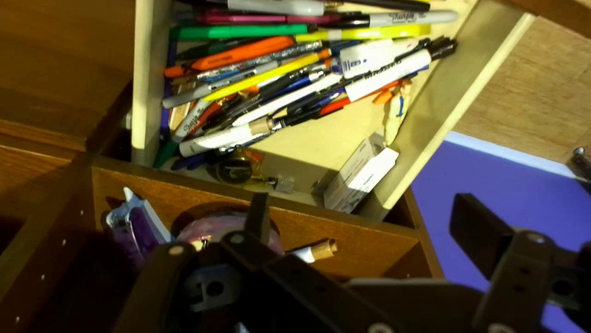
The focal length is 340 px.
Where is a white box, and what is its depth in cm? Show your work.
Position in the image: (370, 163)
Edge pixels: (344, 163), (372, 189)
Span in the image = √((372 − 344)² + (189 − 163)²) = 38 px
Physical span ≈ 4.9 cm
Distance = focal length × physical span ÷ span in the image = 340 × 4.9 ÷ 38 = 43.8 cm
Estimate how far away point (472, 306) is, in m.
0.086
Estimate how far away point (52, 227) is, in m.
0.250
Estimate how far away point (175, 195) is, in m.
0.321
